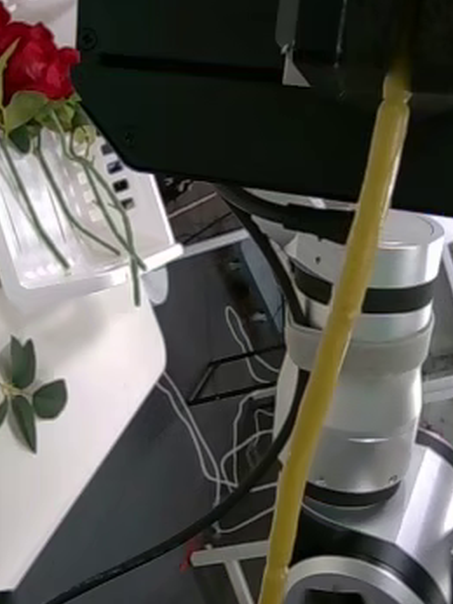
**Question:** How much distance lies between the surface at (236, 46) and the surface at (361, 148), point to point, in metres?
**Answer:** 0.030 metres

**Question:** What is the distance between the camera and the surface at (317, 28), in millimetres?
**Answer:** 92 millimetres

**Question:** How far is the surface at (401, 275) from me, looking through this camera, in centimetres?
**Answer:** 30.3 centimetres

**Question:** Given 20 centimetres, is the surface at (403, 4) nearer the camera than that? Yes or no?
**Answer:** Yes

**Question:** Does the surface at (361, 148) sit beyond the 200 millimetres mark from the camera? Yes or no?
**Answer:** No

